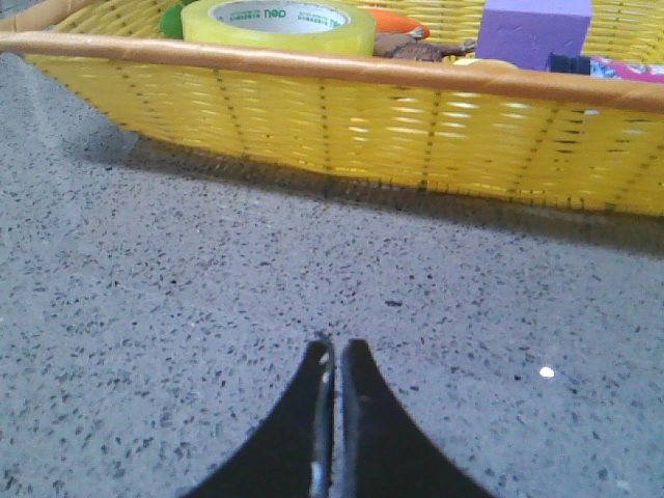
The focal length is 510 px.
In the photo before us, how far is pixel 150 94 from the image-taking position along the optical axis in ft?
0.774

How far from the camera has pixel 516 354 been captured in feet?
0.584

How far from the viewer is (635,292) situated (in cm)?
20.6

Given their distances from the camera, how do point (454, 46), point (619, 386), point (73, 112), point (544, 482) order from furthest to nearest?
point (454, 46) > point (73, 112) > point (619, 386) > point (544, 482)

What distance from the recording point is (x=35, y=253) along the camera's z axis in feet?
0.690

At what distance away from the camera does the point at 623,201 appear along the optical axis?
0.744 feet

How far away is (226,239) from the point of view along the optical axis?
0.223m

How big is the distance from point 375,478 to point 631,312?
6.64 inches

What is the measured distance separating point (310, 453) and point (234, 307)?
0.123 meters

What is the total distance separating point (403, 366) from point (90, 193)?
17.1cm

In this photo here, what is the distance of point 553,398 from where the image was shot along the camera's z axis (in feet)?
0.539

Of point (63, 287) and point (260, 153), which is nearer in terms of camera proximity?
point (63, 287)

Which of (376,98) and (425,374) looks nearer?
(425,374)

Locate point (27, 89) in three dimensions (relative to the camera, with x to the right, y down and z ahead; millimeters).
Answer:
(-205, -99, 340)

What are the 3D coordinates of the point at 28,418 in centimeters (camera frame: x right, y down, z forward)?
(-9.2, 5.4, 15.2)

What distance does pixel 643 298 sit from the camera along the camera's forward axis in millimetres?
203

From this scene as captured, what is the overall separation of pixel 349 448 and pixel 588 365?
116mm

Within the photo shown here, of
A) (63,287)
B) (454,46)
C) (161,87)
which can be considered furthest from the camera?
(454,46)

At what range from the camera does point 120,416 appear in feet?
0.506

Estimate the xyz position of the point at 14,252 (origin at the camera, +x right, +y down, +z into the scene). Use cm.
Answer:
(-13.2, 0.6, 21.0)

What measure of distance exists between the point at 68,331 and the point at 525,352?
0.160 m

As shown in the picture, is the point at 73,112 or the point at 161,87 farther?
the point at 73,112

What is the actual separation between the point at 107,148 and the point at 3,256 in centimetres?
9.3
